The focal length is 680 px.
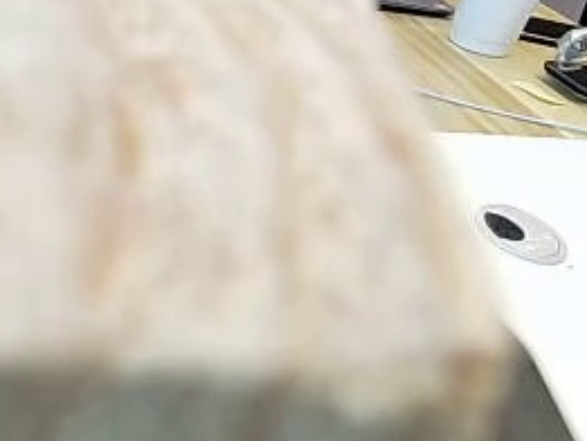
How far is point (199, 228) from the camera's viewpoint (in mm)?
52

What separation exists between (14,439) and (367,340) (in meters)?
0.028

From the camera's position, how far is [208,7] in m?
0.059

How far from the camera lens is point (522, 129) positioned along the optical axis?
0.622 meters

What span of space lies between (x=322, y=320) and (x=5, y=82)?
0.031 m

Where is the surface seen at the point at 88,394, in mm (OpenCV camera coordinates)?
(-16, 13, 52)

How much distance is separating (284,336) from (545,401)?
1.04 inches

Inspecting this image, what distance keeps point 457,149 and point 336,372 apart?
0.506 m

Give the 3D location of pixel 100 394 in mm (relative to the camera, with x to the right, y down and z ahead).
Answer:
(-15, 13, 52)

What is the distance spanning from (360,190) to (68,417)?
0.094ft

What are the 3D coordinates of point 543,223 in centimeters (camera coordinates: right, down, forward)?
(16.3, 0.0, 48.5)

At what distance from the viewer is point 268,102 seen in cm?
5.6

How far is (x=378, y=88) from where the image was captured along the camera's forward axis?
59mm

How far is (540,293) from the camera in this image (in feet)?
1.391

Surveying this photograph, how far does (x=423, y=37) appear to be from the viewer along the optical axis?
2.471ft

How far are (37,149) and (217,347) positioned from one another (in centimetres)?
2.0

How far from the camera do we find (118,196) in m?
0.052

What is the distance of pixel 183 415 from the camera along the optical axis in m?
0.054
